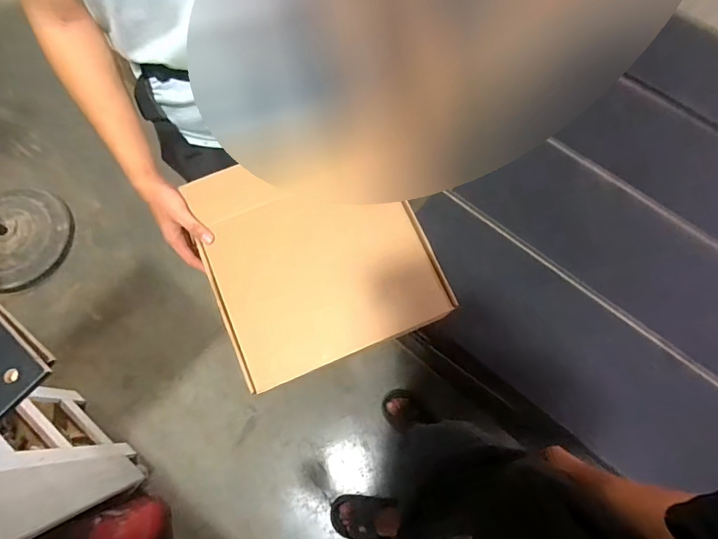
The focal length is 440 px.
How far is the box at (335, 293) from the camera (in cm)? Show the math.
Opposite edges: (213, 293), (413, 212)
Actual span ≈ 34.3 cm
Span in pixels = √((413 - 213)² + (293 - 212)²) = 216 px
Distance = focal length × actual span / span in pixels = 440 × 34.3 / 216 = 69.9 cm
